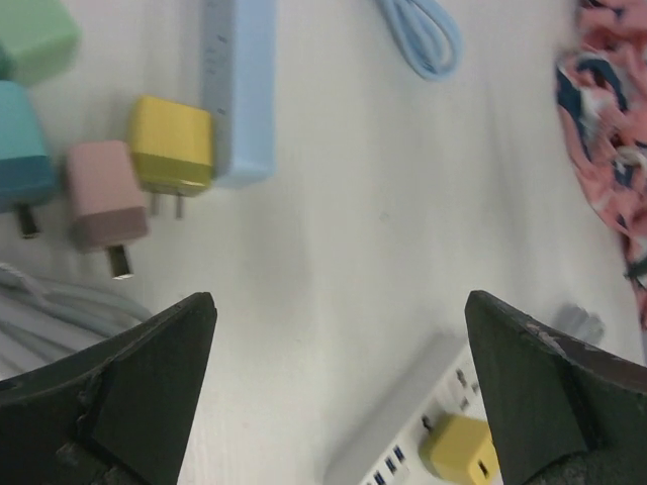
**If this photo were rotated 180 degrees, would the white power strip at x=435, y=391 end up right of centre?**
no

**To nudge the white power strip with the gripper, which way should the gripper head, right or left, from the camera's view?**
right

